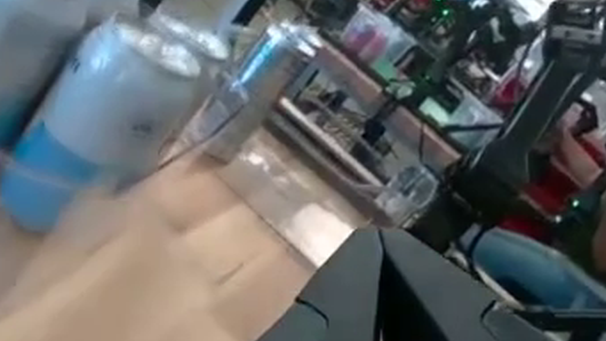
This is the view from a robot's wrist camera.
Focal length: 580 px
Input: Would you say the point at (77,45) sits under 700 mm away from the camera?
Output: yes
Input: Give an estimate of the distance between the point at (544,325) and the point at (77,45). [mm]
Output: Straight line: 623 mm.
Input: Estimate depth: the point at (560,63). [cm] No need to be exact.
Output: I'd say 49 cm.
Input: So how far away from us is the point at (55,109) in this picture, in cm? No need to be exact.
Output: That's 30 cm.
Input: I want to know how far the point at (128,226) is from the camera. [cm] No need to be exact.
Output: 39 cm.
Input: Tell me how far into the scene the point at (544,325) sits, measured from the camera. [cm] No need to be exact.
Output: About 69 cm from the camera.
